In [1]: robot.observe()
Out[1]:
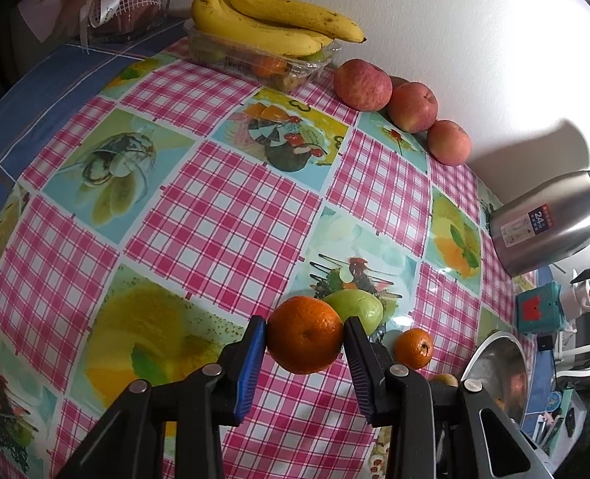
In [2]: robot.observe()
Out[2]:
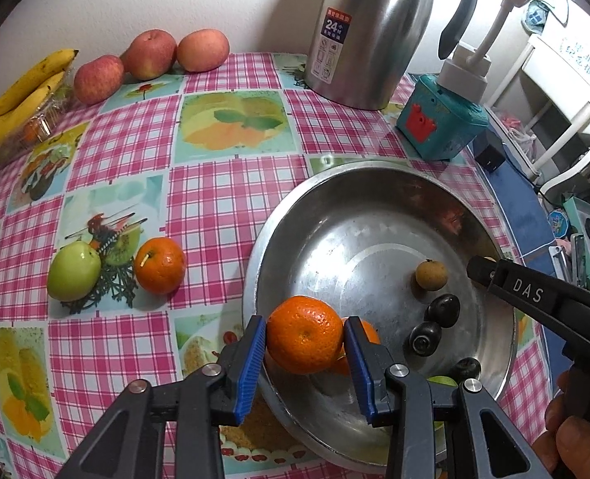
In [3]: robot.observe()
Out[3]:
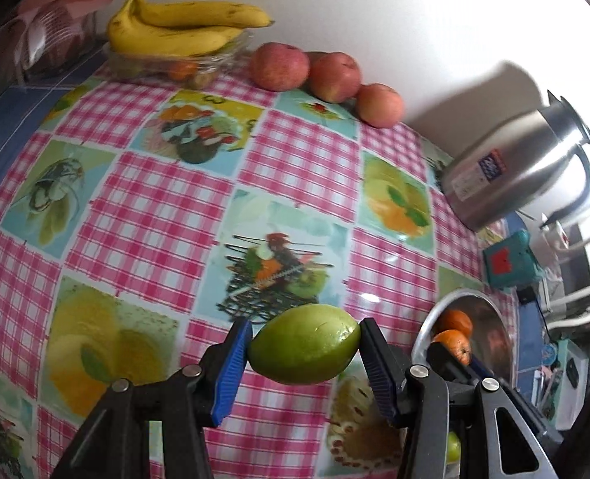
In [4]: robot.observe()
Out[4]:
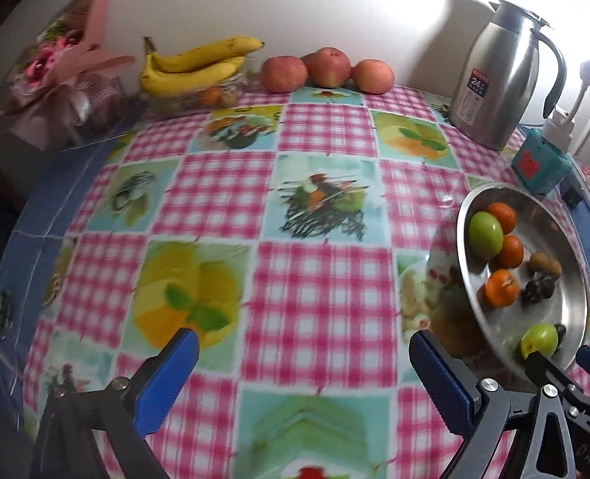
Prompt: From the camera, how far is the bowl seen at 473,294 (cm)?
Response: 16.5

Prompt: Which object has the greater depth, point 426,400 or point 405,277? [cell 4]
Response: point 405,277

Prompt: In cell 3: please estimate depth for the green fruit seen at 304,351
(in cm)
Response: 9.8

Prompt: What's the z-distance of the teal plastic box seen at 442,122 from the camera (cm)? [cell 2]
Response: 21.4

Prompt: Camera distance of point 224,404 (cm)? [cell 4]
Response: 15.9

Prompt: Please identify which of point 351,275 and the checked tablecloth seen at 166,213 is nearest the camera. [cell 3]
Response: checked tablecloth seen at 166,213

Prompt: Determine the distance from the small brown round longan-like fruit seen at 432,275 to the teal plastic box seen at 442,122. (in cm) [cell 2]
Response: 16.5

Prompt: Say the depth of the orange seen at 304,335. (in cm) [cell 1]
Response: 10.4

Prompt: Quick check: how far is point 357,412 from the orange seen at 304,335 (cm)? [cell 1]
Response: 12.8

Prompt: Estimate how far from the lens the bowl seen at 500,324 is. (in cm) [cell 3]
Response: 24.7

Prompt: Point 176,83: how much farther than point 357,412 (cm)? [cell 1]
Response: 5.9

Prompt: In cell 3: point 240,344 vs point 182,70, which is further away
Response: point 182,70

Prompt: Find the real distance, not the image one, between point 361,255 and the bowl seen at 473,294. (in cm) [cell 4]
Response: 10.6

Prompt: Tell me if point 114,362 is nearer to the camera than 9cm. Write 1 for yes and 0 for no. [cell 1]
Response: 0

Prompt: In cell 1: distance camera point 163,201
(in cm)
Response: 18.2

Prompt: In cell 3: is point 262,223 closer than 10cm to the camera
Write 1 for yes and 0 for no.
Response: 0

